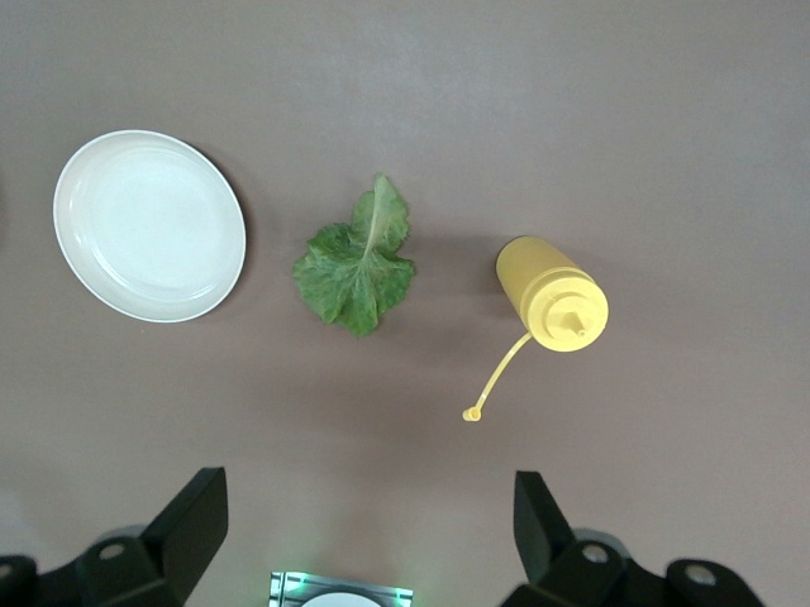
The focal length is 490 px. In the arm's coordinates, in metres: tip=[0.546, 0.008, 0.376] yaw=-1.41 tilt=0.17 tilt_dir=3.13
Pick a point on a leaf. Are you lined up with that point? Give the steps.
Leaf: at (349, 277)
Spot straight below the gripper: (404, 264)
Offset right in the picture ~ -0.058 m
Offset up in the picture ~ -0.014 m
Picture right, in the arm's axes = (cos(yaw), sin(yaw)) = (cos(-1.41), sin(-1.41)) = (0.160, -0.987)
Picture up, in the arm's axes = (-sin(yaw), cos(yaw)) = (0.987, 0.160)
Move = offset right * picture right + offset up * picture up = -0.058 * (0.160, -0.987) + (-0.014) * (0.987, 0.160) = (-0.023, 0.055) m
New position = tip + move = (0.546, 0.008) + (-0.023, 0.055) = (0.523, 0.063) m
Length of the move = sqrt((-0.023)**2 + 0.055**2) = 0.060 m
Lined up (within 0.02 m)? 0.060 >= 0.02, so no
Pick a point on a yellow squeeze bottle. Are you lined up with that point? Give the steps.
Yellow squeeze bottle: at (561, 306)
Spot straight below the gripper: (404, 264)
Offset right in the picture ~ 0.120 m
Offset up in the picture ~ -0.001 m
Picture right, in the arm's axes = (cos(yaw), sin(yaw)) = (cos(-1.41), sin(-1.41)) = (0.160, -0.987)
Picture up, in the arm's axes = (-sin(yaw), cos(yaw)) = (0.987, 0.160)
Move = offset right * picture right + offset up * picture up = 0.120 * (0.160, -0.987) + (-0.001) * (0.987, 0.160) = (0.018, -0.119) m
New position = tip + move = (0.546, 0.008) + (0.018, -0.119) = (0.564, -0.111) m
Length of the move = sqrt(0.018**2 + (-0.119)**2) = 0.120 m
Lined up (within 0.02 m)? 0.120 >= 0.02, so no
